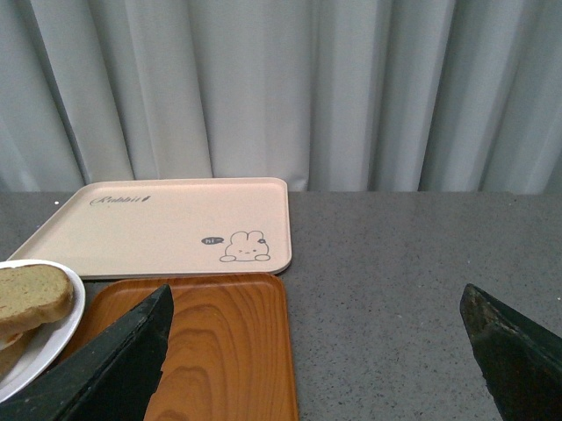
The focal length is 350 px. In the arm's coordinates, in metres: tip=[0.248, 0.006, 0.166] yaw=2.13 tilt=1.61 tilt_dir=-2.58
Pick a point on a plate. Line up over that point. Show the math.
Plate: at (51, 338)
Spot straight below the gripper: below the picture
Gap right in the picture ≈ -0.242 m
Gap up in the picture ≈ 0.166 m
Picture right, in the arm's axes = (cos(yaw), sin(yaw)) = (cos(2.13), sin(2.13)) = (-0.531, 0.848)
Picture up, in the arm's axes = (-sin(yaw), cos(yaw)) = (-0.848, -0.531)
Move = gap right × picture right + gap up × picture up = -0.242 × (-0.531, 0.848) + 0.166 × (-0.848, -0.531) = (-0.012, -0.293) m
Target = tip + move = (0.248, 0.006) + (-0.012, -0.293) = (0.236, -0.287) m
Distance to move = √((-0.012)² + (-0.293)²) = 0.293 m
Lined up to begin with (within 0.02 m)? 0.293 ≥ 0.02, so no
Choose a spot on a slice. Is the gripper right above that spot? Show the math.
Slice: at (36, 291)
Spot straight below the gripper: below the picture
Gap right in the picture ≈ -0.259 m
Gap up in the picture ≈ 0.191 m
Picture right, in the arm's axes = (cos(yaw), sin(yaw)) = (cos(2.13), sin(2.13)) = (-0.531, 0.848)
Picture up, in the arm's axes = (-sin(yaw), cos(yaw)) = (-0.848, -0.531)
Move = gap right × picture right + gap up × picture up = -0.259 × (-0.531, 0.848) + 0.191 × (-0.848, -0.531) = (-0.024, -0.321) m
Target = tip + move = (0.248, 0.006) + (-0.024, -0.321) = (0.224, -0.315) m
Distance to move = √((-0.024)² + (-0.321)²) = 0.322 m
Lined up (within 0.02 m)? 0.322 ≥ 0.02, so no
